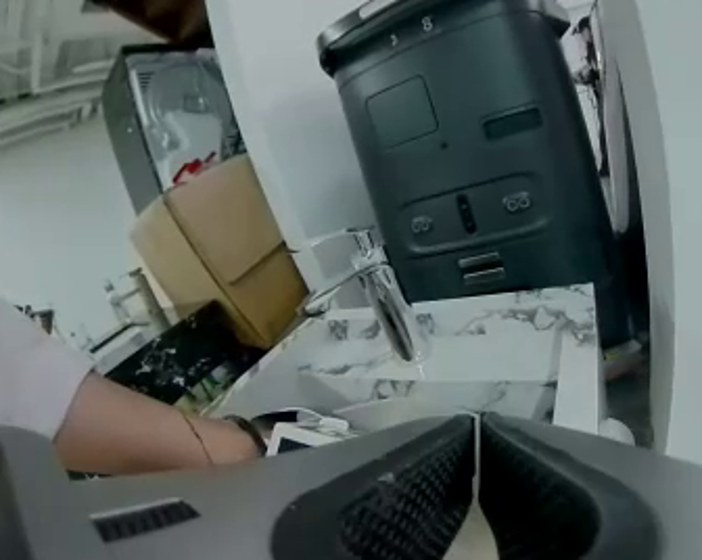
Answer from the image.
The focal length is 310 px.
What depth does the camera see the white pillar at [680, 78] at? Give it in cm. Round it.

Around 13 centimeters.

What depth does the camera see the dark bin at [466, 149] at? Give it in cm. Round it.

That's 58 centimeters.

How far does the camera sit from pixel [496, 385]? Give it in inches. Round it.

11 inches or so.

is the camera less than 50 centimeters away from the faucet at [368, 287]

yes

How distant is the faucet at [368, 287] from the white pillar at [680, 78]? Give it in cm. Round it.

Best guess: 38 centimeters.

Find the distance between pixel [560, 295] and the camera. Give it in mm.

It's 290 millimeters away.

